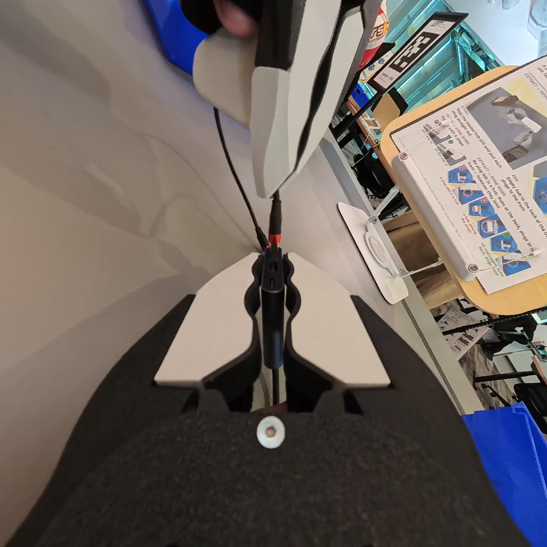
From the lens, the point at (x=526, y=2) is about 3.388 metres away.
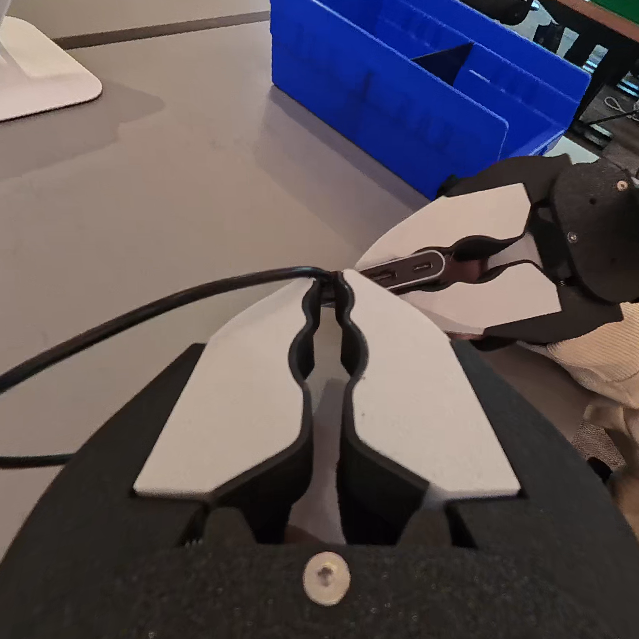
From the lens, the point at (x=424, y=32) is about 0.472 metres away.
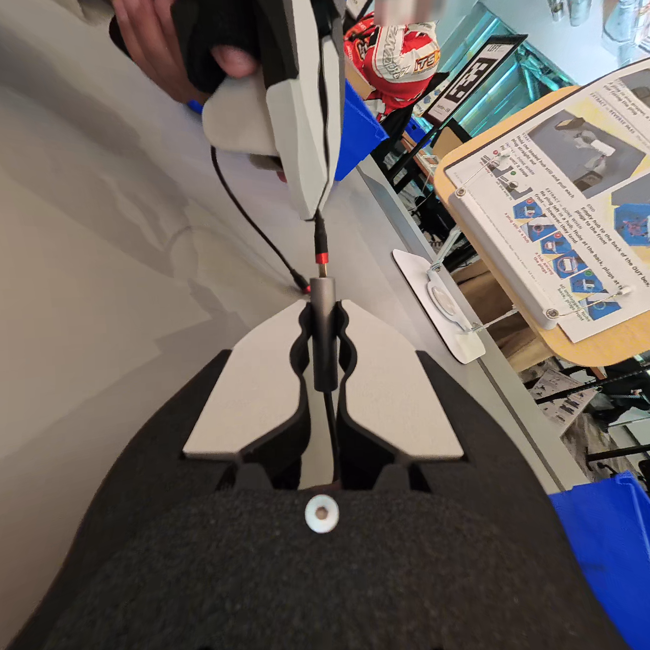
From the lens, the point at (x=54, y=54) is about 0.213 metres away.
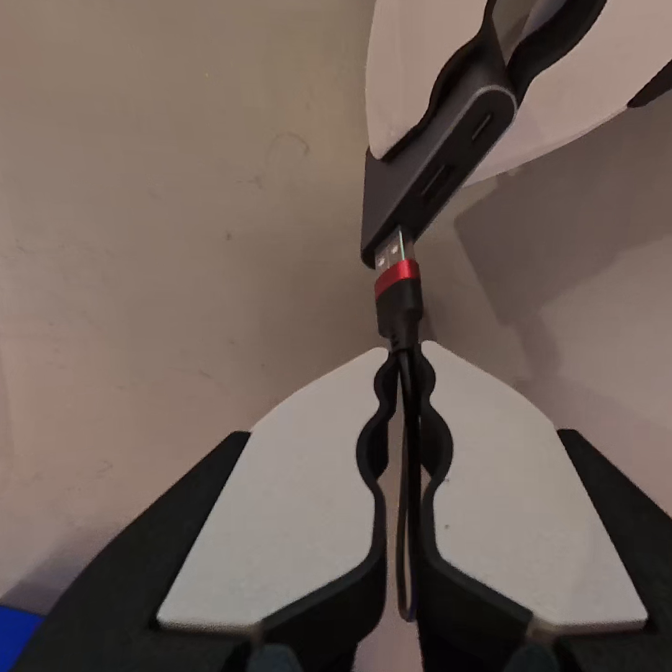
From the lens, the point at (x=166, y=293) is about 0.293 metres away.
